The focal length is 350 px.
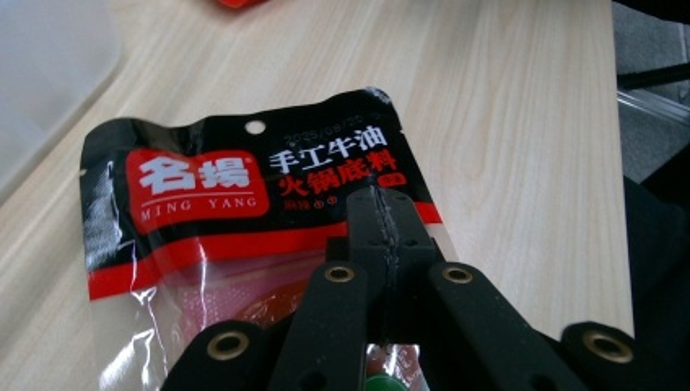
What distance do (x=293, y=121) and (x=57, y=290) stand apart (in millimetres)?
97

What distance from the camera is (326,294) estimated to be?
0.064 metres

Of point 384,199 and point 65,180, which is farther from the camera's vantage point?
point 65,180

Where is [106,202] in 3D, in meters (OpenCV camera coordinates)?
(-0.074, 0.002, 0.108)

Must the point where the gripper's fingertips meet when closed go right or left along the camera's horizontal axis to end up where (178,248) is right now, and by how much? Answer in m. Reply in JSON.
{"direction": "left", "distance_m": 0.058}

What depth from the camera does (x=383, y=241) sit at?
0.253 ft

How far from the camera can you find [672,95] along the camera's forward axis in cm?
115.2

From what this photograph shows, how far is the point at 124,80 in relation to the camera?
0.144m

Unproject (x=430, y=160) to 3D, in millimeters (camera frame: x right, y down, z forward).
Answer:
(36, -15, 150)

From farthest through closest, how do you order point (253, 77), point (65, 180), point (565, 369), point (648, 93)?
point (648, 93) > point (253, 77) > point (65, 180) > point (565, 369)

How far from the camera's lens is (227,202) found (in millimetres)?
112

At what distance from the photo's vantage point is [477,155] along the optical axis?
0.155m

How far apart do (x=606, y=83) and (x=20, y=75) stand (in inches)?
9.86

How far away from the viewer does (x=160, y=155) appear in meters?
0.119

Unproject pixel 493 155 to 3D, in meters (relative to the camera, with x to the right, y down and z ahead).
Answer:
(0.066, -0.018, 0.156)

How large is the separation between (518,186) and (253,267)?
0.379 ft

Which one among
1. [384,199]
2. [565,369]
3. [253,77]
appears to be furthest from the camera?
[253,77]

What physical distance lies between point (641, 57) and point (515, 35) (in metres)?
1.410

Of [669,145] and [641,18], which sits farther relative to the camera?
[641,18]

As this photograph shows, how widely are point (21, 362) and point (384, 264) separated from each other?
0.108 metres

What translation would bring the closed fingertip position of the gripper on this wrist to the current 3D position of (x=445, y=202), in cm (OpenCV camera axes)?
(3.1, -0.5, 2.9)

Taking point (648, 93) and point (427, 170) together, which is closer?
point (427, 170)

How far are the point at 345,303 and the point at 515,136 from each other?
0.448 feet

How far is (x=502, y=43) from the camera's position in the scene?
189mm

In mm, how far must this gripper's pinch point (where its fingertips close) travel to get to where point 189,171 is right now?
63

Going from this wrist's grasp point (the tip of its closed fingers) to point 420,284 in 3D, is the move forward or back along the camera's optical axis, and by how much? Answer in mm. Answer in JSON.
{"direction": "back", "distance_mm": 39}

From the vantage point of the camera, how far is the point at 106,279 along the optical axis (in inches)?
3.89
